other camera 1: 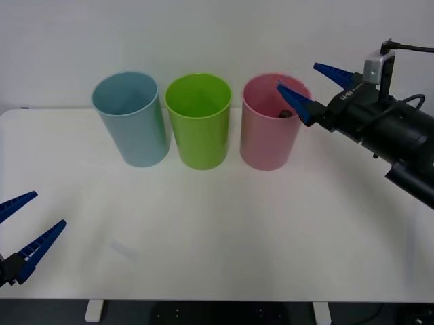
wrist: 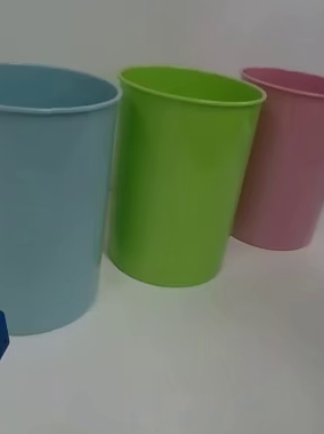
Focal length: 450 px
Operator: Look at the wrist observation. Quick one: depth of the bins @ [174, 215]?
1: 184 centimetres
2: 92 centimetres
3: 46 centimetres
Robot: 3
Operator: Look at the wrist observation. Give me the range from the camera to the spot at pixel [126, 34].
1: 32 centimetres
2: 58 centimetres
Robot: 2
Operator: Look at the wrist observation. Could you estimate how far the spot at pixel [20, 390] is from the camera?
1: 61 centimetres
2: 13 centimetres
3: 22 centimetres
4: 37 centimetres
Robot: 4
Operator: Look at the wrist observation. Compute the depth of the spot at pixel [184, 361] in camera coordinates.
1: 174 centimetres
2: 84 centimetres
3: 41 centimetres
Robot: 3
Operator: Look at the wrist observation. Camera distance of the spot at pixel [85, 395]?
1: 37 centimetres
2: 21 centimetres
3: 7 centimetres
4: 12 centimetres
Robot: 1
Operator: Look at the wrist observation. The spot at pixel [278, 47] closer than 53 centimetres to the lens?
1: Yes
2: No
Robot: 2
